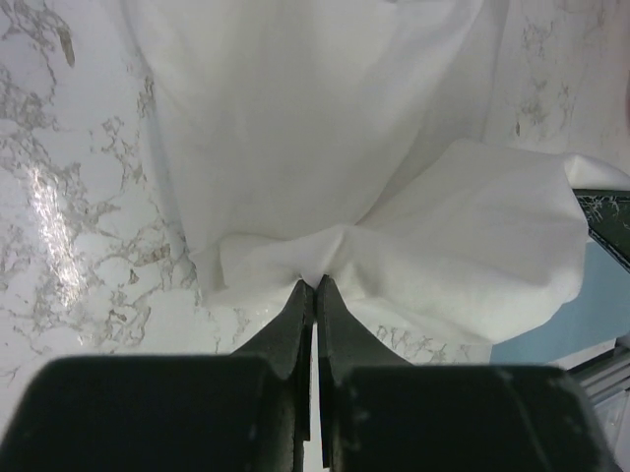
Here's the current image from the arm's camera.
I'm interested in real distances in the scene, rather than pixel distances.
[request] need distance the spot at x=148, y=33 to the spot at x=418, y=40
A rough figure will do.
[reply] 19cm
[request] How far away from the viewer does the spot at x=73, y=218 sit? A rough figure will do.
[reply] 24cm
[request] How far does the spot at x=317, y=205 lie from the point of view of this shot? A rough figure will do.
[reply] 30cm
[request] What's the camera's distance to the spot at x=85, y=350? A rough figure will do.
[reply] 27cm
[request] Work out how much farther the spot at x=536, y=118 lies from the camera than the spot at x=148, y=33 does. A rough figure will do.
[reply] 16cm
